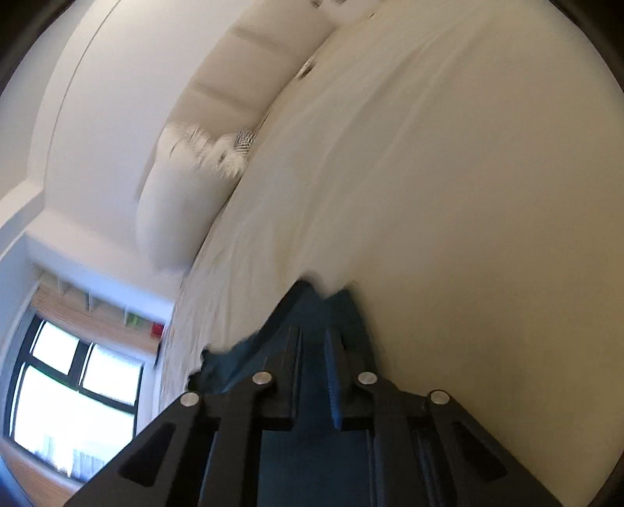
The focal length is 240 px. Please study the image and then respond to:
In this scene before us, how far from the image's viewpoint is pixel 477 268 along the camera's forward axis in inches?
3.35

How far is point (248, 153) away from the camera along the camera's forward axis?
1.020 metres

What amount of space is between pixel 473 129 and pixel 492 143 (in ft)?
0.066

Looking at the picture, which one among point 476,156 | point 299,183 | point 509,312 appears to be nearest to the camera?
point 509,312

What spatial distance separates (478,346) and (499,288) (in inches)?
0.96

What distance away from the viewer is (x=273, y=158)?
1.665ft

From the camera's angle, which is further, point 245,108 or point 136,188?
point 136,188

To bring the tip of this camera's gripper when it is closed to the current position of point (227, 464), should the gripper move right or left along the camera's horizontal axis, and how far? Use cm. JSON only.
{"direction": "left", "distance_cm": 2.1}

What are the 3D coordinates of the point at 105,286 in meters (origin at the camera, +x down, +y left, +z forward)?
(0.145, 1.781, 1.517)

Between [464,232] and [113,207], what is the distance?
2296mm

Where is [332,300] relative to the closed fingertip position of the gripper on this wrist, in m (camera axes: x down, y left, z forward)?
(-0.017, -0.013, 0.024)

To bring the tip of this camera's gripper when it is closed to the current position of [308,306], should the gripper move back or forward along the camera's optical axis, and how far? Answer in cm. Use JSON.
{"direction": "forward", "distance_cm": 4.3}

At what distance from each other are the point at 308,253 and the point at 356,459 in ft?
0.529

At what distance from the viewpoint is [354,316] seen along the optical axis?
0.132 m

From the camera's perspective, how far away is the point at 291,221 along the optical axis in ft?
0.877

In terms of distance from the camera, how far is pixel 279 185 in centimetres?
36.8

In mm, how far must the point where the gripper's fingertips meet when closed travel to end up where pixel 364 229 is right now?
79

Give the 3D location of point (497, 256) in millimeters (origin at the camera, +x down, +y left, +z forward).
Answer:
(-6, -77, 79)

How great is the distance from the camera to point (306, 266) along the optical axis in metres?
0.201

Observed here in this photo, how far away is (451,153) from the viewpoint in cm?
11.4

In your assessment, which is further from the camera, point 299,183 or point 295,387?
point 299,183

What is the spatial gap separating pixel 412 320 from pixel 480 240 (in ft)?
0.162

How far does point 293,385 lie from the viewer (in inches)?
3.09

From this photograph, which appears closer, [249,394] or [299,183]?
[249,394]

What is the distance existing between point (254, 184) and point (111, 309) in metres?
2.350

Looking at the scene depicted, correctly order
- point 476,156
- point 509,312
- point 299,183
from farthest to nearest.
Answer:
1. point 299,183
2. point 476,156
3. point 509,312

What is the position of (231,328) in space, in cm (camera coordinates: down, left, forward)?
(7.6, 10.5, 29.7)
